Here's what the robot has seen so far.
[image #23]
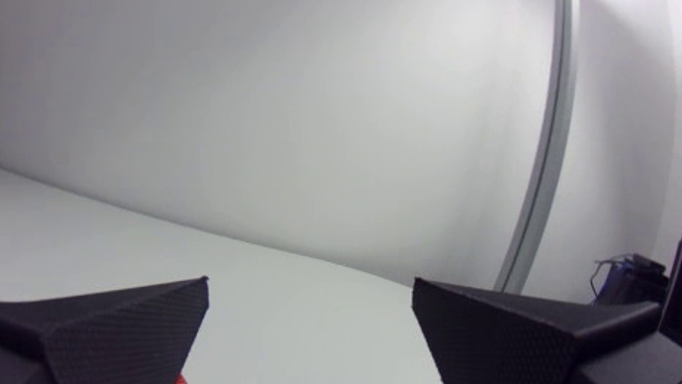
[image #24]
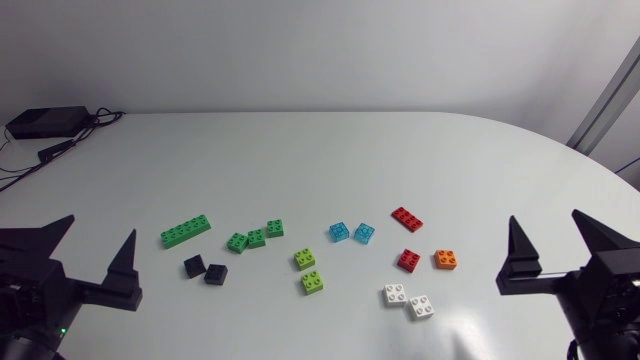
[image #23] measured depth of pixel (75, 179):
68 cm
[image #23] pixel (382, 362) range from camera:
42 cm
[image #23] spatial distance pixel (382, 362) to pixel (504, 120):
74 cm
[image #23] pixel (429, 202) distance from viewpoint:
86 cm
